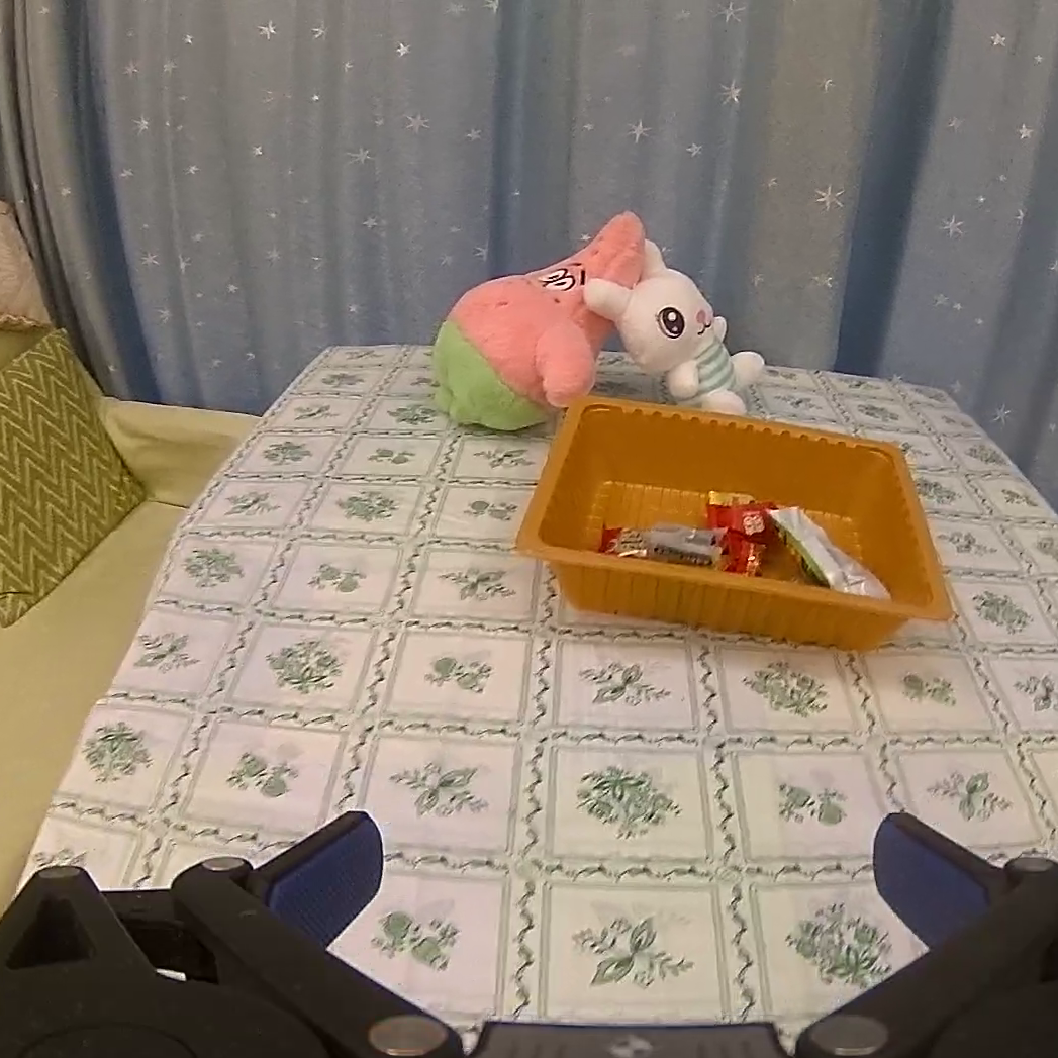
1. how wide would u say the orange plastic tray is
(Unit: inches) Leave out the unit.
10.7
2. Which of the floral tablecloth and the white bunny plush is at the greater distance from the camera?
white bunny plush
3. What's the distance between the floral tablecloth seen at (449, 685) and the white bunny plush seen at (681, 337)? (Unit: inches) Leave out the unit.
15.7
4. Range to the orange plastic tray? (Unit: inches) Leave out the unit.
21.8
